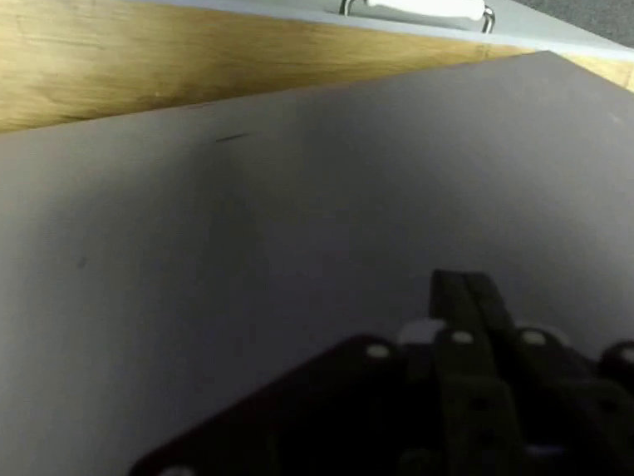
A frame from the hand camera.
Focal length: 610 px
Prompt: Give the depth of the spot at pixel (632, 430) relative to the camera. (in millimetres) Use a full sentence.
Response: Looking through the camera, the spot at pixel (632, 430) is about 88 mm away.

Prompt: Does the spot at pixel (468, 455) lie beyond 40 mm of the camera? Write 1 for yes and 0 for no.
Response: 1

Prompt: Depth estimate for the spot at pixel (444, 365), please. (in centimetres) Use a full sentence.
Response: The spot at pixel (444, 365) is at a depth of 11.5 cm.

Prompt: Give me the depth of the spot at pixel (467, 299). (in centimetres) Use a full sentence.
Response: Relative to the camera, the spot at pixel (467, 299) sits at a depth of 15.1 cm.

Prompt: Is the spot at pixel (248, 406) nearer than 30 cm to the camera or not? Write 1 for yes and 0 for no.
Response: 1

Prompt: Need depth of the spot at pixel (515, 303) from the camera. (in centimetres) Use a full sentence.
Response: Looking through the camera, the spot at pixel (515, 303) is about 17.8 cm away.

